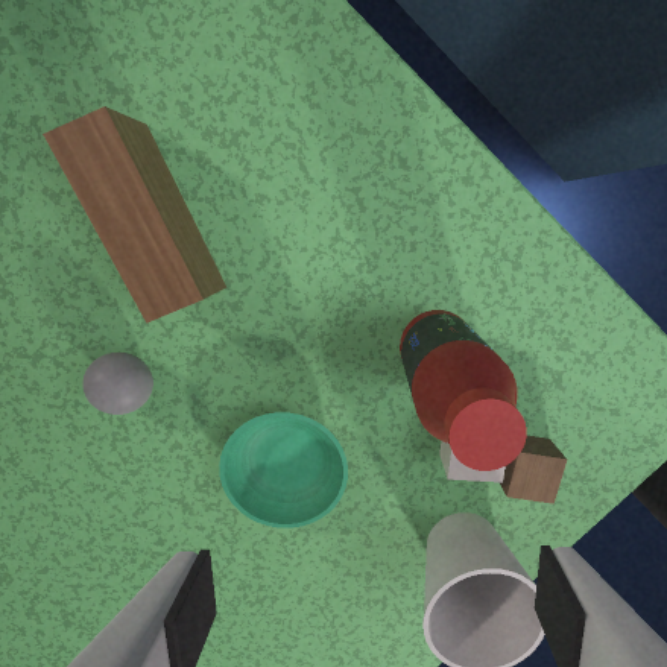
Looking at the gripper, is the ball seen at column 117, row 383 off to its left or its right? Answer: left
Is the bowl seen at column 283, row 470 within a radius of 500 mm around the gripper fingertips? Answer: Yes.
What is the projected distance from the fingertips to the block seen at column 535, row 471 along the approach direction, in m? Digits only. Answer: 0.204
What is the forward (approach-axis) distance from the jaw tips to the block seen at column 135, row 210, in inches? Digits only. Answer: 7.2
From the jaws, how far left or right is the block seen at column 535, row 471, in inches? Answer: right: 4.0
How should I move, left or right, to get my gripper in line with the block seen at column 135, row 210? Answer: left
